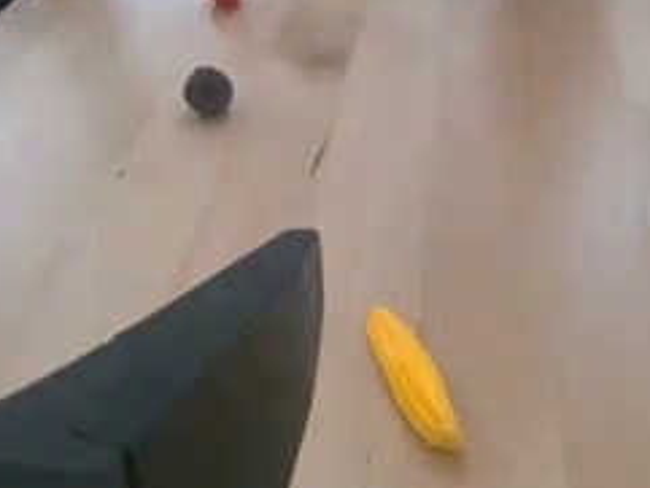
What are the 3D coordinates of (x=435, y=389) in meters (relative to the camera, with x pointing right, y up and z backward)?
(0.036, -0.045, -0.279)

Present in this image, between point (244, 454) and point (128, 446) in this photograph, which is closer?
point (128, 446)

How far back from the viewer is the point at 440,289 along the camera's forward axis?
330 mm

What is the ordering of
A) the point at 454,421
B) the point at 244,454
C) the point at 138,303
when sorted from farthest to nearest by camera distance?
the point at 138,303 > the point at 454,421 > the point at 244,454

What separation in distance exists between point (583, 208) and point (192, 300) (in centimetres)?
29.3

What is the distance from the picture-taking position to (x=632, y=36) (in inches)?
18.00

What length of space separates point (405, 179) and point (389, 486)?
15.5cm

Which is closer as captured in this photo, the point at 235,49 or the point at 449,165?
the point at 449,165

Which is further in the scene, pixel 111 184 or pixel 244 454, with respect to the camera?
pixel 111 184

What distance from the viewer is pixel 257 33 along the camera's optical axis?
51.5cm

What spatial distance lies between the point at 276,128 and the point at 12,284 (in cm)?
13.8

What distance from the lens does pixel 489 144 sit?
398mm

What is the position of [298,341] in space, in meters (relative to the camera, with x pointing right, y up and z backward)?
(-0.003, -0.011, -0.105)

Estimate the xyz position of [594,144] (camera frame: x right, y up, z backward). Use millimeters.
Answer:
(125, 46, -387)

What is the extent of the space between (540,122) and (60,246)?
219 mm

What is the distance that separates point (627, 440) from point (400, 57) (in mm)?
265

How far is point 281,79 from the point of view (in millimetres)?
468

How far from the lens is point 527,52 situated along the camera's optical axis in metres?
0.46

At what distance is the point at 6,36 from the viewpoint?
55.3 cm

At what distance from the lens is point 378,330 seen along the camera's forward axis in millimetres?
308

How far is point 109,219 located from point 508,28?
0.24 m

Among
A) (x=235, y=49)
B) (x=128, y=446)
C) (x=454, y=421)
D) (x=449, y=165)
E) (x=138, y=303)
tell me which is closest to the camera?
(x=128, y=446)

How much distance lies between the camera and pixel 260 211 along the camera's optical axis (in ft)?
1.26
